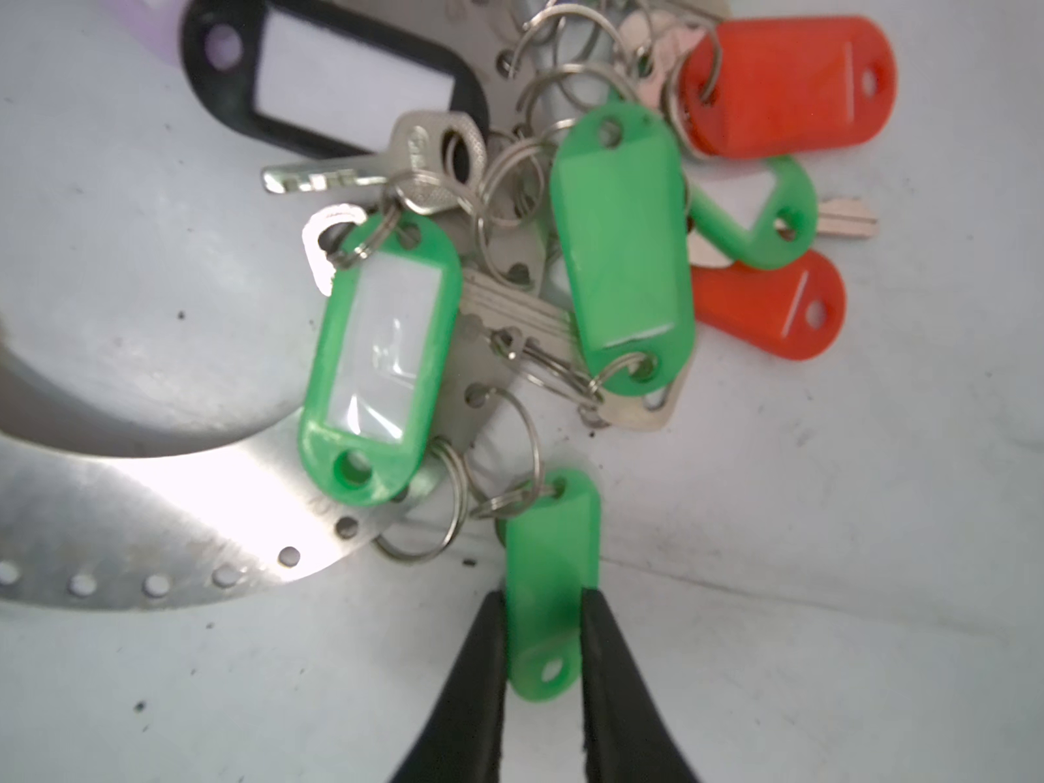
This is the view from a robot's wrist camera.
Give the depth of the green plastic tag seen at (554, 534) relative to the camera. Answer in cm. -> 9.0 centimetres
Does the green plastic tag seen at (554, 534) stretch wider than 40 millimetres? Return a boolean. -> false
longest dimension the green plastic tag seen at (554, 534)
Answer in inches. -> 1.8 inches
